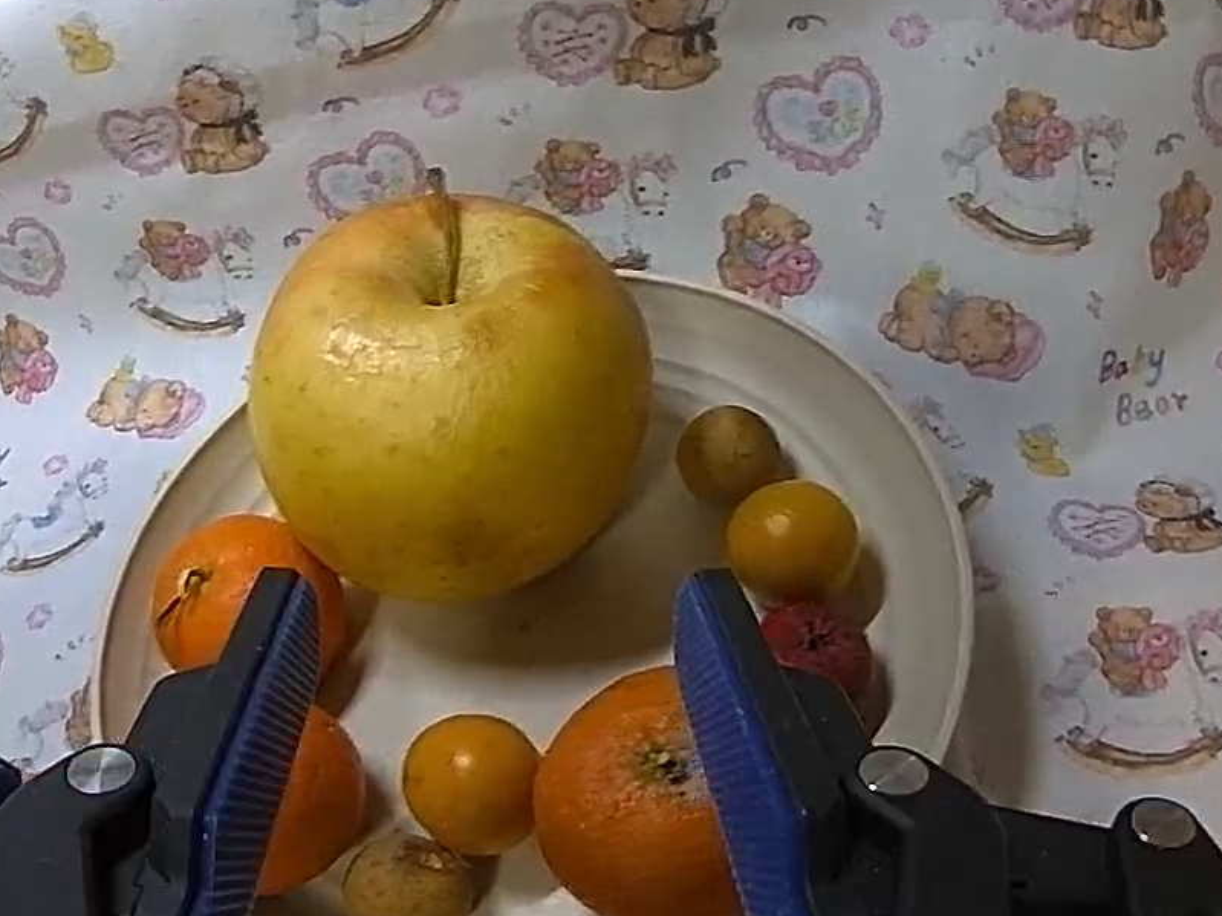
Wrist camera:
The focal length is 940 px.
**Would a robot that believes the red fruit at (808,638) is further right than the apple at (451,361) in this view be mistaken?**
No

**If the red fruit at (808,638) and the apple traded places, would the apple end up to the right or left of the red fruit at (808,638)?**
Right

